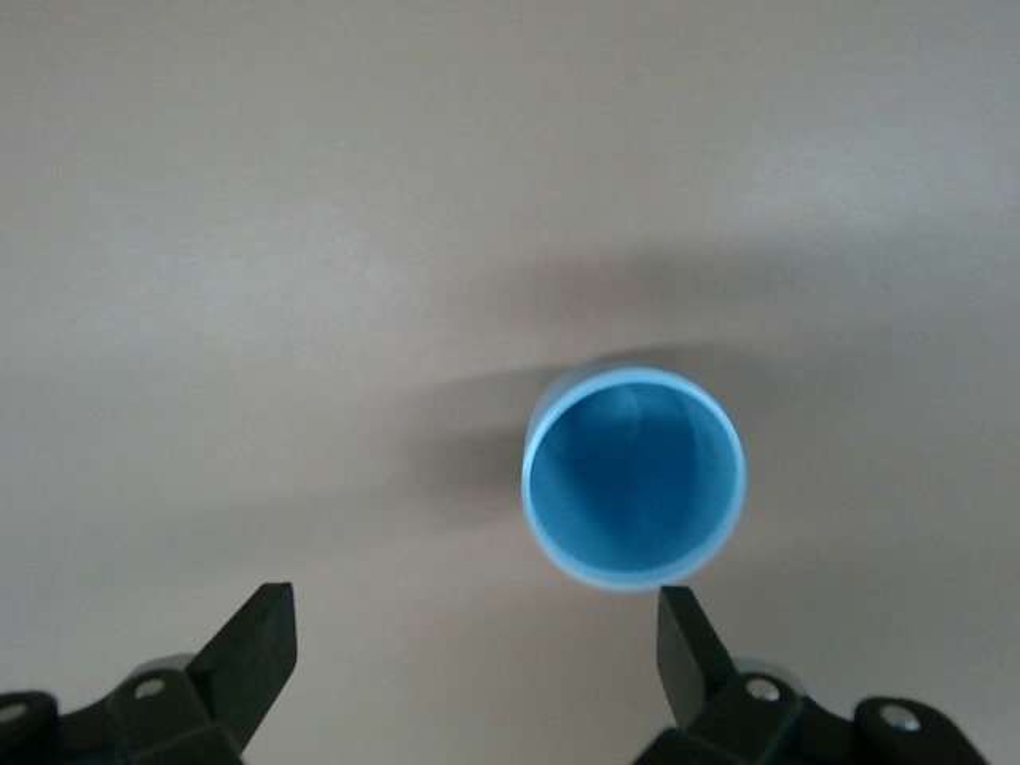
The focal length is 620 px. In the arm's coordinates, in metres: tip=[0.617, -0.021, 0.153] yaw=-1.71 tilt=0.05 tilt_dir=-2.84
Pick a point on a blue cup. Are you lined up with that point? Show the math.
Blue cup: at (635, 474)
Spot straight below the gripper: (488, 474)
Error right in the picture ≈ 0.071 m
Error up in the picture ≈ 0.002 m
Picture right, in the arm's axes = (cos(yaw), sin(yaw)) = (cos(-1.71), sin(-1.71)) = (-0.139, -0.990)
Picture up, in the arm's axes = (-sin(yaw), cos(yaw)) = (0.990, -0.139)
Move = error right * picture right + error up * picture up = 0.071 * (-0.139, -0.990) + 0.002 * (0.990, -0.139) = (-0.008, -0.071) m
New position = tip + move = (0.617, -0.021) + (-0.008, -0.071) = (0.609, -0.092) m
Distance to move = sqrt((-0.008)^2 + (-0.071)^2) = 0.071 m
Lined up (within 0.02 m)? 0.071 >= 0.02, so no
